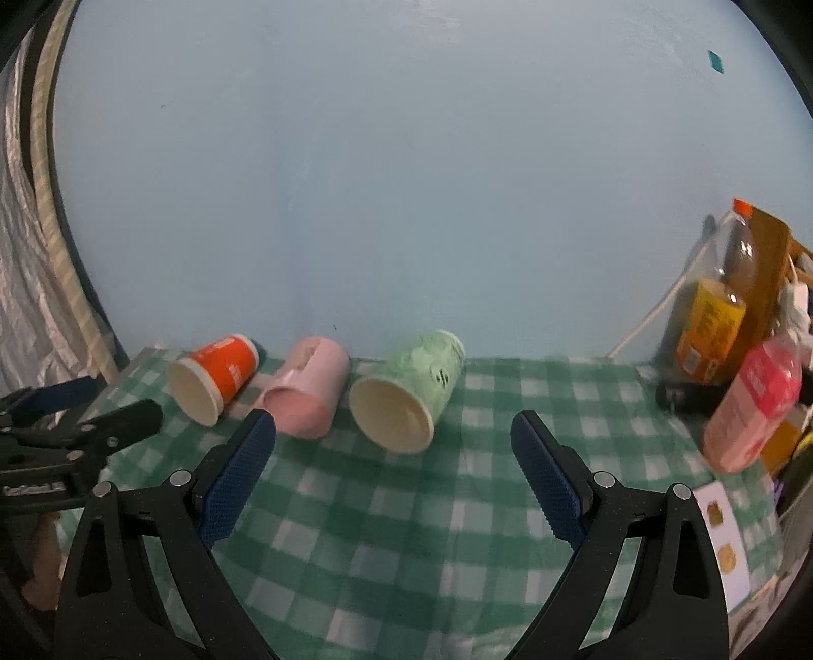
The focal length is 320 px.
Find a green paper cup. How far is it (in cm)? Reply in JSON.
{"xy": [396, 404], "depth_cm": 28.8}
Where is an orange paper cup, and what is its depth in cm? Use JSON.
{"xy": [204, 379], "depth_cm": 28.5}
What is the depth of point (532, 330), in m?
0.36
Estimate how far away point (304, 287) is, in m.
0.37
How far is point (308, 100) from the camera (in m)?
0.25
